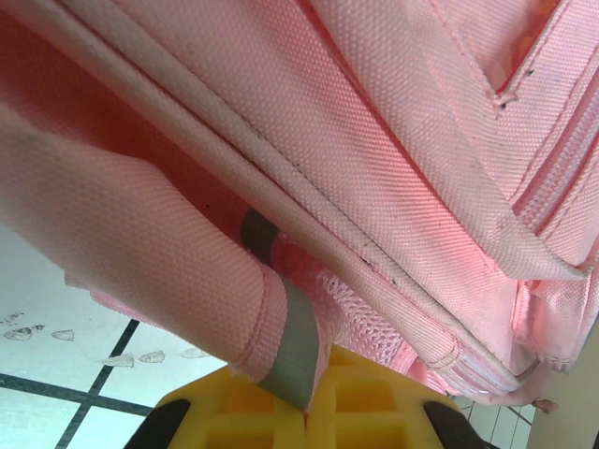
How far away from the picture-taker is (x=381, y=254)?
0.08 metres

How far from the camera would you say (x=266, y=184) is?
68mm

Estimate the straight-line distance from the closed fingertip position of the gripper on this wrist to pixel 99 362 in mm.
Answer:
88

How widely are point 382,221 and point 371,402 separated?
36 millimetres

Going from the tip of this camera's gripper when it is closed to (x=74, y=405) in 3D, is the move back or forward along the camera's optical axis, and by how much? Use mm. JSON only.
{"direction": "forward", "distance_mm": 39}

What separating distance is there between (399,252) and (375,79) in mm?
36

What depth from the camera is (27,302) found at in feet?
0.39

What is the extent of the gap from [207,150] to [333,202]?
0.083ft

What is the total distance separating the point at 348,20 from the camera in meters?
0.06

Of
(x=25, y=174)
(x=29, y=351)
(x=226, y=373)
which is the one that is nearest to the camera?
(x=25, y=174)

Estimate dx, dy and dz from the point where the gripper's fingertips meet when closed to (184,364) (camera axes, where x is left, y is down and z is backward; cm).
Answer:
(5.1, 2.6, -6.7)

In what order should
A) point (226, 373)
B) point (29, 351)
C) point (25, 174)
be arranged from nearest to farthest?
1. point (25, 174)
2. point (226, 373)
3. point (29, 351)

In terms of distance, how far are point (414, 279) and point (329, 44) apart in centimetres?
5.3

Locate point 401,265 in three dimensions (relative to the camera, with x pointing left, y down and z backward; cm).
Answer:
(-2.3, 0.9, -8.2)

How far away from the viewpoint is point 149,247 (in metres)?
0.05

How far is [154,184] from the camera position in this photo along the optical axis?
0.06 m

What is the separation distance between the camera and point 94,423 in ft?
0.45

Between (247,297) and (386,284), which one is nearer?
(247,297)

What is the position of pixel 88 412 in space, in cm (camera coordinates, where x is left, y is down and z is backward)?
(7.8, 6.9, -13.6)

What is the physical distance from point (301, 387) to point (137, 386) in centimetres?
11.5

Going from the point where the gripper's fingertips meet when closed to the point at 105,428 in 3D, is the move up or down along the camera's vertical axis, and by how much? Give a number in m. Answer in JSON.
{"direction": "down", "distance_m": 0.043}

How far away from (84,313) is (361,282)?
0.11 m

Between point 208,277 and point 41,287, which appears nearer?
point 208,277

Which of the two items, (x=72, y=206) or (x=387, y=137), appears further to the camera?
(x=387, y=137)

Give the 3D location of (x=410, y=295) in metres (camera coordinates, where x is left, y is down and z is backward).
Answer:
(-0.026, 0.016, -0.086)

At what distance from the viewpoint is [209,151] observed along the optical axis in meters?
0.06

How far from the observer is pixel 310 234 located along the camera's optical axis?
0.241ft
